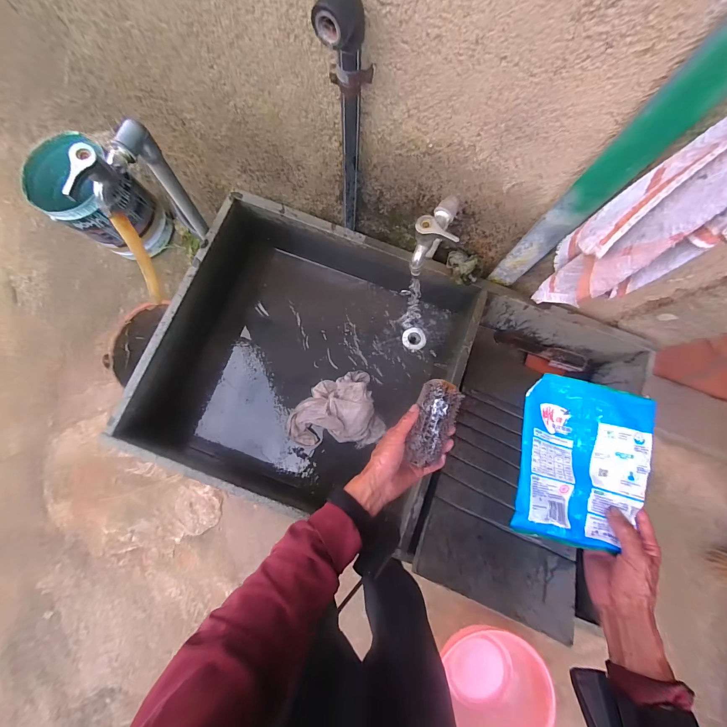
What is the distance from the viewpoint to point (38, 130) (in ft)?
5.046

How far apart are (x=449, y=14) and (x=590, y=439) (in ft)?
1.671

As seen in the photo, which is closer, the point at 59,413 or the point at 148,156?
the point at 148,156

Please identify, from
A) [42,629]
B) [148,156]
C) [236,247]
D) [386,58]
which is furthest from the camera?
[42,629]

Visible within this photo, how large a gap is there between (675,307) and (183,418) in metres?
1.056

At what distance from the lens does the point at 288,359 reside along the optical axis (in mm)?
811

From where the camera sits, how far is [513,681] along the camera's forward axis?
1.159m

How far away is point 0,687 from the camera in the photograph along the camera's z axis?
1.096 metres

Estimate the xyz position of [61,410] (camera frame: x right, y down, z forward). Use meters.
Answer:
(-1.151, 0.178, 1.236)

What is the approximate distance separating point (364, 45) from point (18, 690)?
6.551 ft

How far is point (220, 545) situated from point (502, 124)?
1454 millimetres

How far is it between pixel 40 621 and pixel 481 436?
1.581 meters

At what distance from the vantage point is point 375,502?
0.431 m

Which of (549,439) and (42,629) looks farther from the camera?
(42,629)

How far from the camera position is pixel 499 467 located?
2.095 ft

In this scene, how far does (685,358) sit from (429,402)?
1.762 meters

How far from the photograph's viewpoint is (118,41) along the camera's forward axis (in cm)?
48.5

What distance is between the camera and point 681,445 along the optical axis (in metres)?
1.343

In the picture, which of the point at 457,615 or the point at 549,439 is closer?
the point at 549,439

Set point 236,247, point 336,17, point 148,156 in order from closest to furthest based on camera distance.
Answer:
point 336,17 < point 148,156 < point 236,247

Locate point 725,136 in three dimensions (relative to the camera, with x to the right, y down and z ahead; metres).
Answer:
(0.331, -0.207, 0.296)

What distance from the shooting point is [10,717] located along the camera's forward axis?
1.093m

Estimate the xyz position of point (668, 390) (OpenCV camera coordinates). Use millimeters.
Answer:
(1301, 114, 1387)
